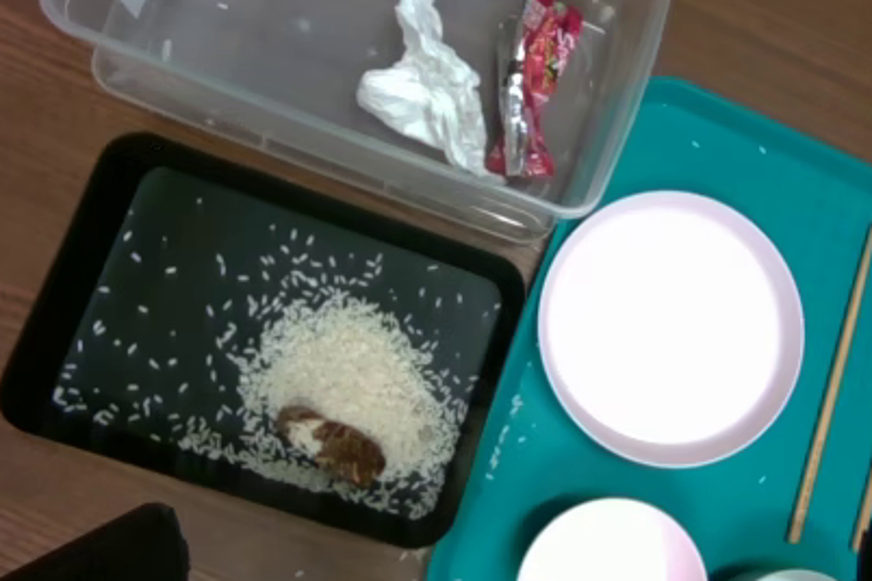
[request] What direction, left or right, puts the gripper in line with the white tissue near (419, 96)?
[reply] left
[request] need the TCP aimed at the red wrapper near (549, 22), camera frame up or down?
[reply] up
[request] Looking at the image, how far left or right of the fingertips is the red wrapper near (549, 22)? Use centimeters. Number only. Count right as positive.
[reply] 1.6
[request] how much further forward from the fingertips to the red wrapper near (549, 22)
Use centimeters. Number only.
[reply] 44.0
